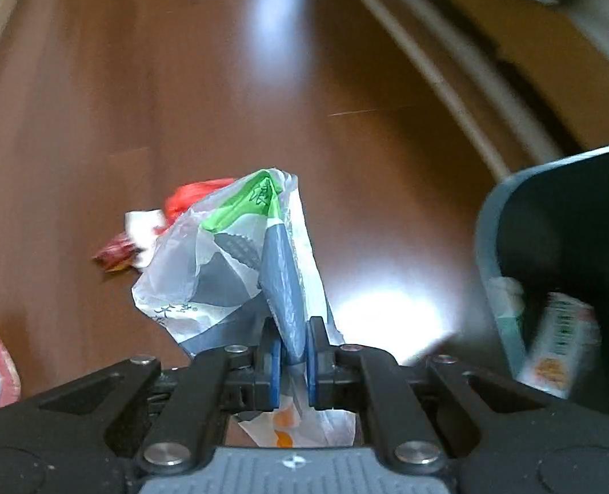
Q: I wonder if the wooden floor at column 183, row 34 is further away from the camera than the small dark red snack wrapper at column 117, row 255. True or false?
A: true
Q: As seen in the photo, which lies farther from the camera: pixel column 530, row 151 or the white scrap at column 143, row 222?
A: pixel column 530, row 151
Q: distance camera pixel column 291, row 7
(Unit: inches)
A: roughly 30.7 inches
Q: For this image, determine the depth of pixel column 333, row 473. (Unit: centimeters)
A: roughly 5.9 centimeters
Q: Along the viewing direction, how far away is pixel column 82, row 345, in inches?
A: roughly 16.4 inches
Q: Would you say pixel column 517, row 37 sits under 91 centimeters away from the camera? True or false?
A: true
